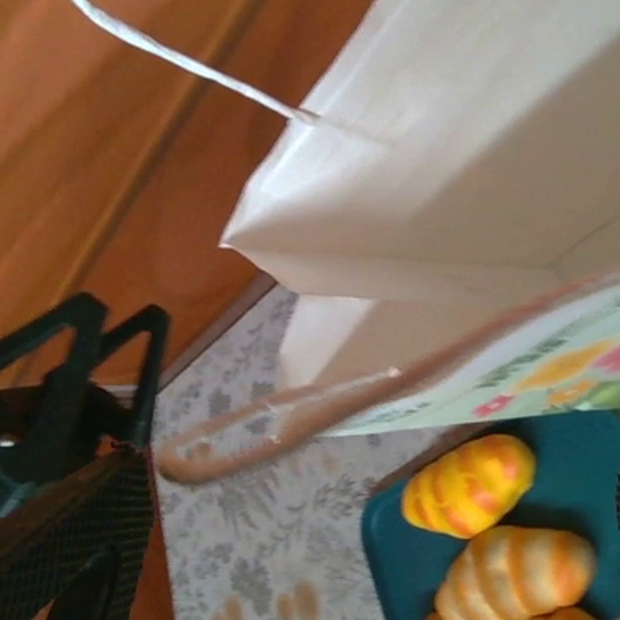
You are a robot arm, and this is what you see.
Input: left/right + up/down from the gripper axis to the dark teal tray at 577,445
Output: 133 mm right, 218 mm down
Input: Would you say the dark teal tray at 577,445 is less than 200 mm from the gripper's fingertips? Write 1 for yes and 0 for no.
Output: 0
